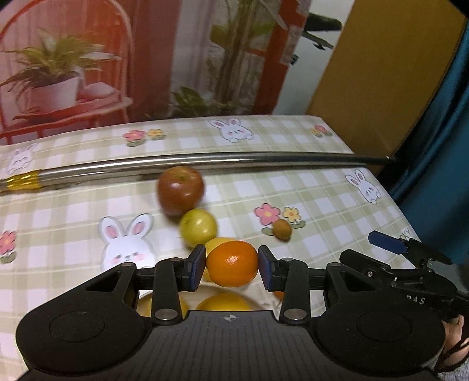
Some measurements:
If you removed whichever of the small brown fruit at (282, 229) or the red apple is further left in the image, which would remain? Answer: the small brown fruit
A rope from the camera is just long enough to reach the lemon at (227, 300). Would it reach the small brown fruit at (282, 229) too? Answer: no
Would the claim that the red apple is smaller than the small brown fruit at (282, 229) be incorrect for the real objects? Answer: yes
In a NumPy image array indexed as img[row, col] with row 0 at the top, is the row index of the lemon smaller than that of the red apple? Answer: no
If every pixel's x is replaced by the image width minus x, which side of the red apple does the small brown fruit at (282, 229) land on, right or left? Answer: left
